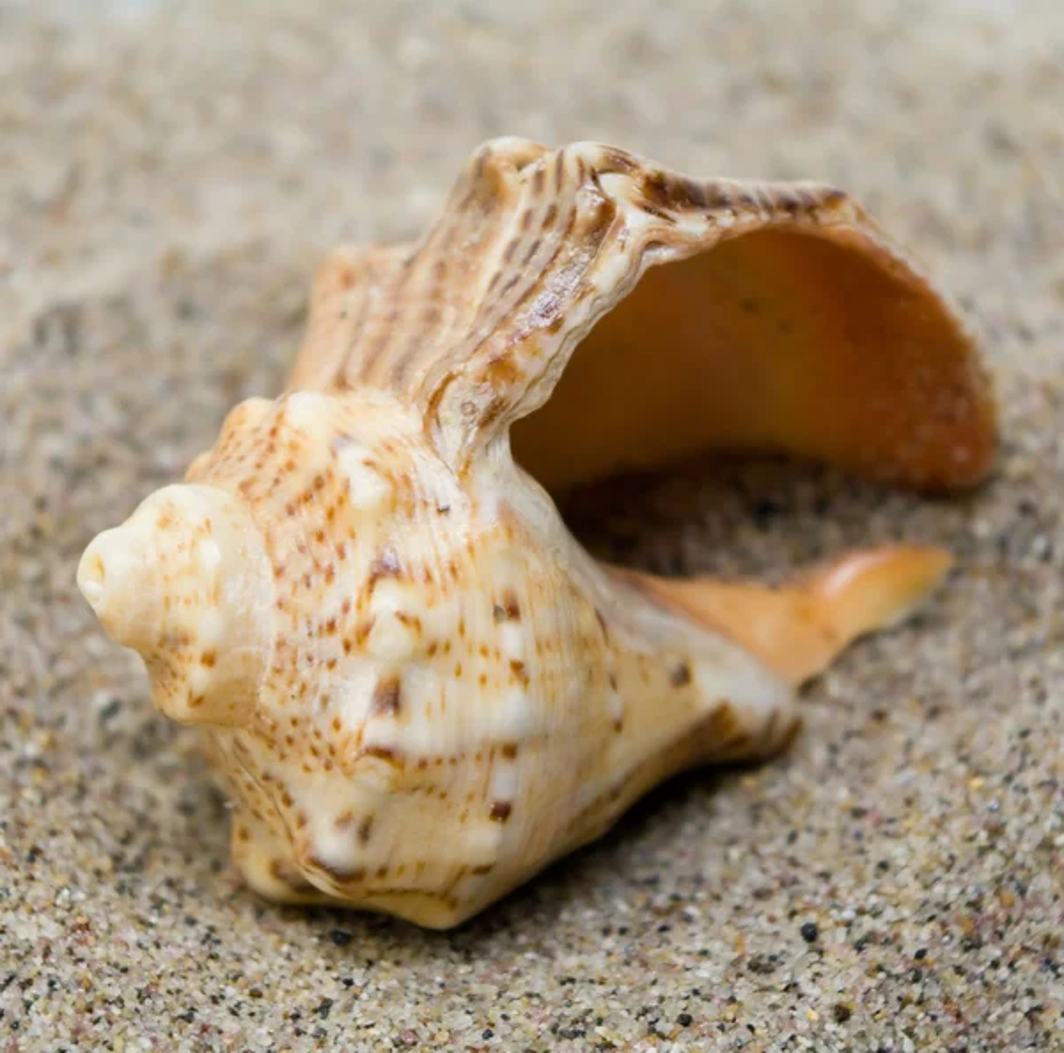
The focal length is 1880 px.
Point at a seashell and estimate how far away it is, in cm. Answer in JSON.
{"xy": [461, 557], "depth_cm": 10.0}
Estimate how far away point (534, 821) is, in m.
0.10
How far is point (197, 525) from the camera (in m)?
0.10
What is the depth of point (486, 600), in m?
0.10
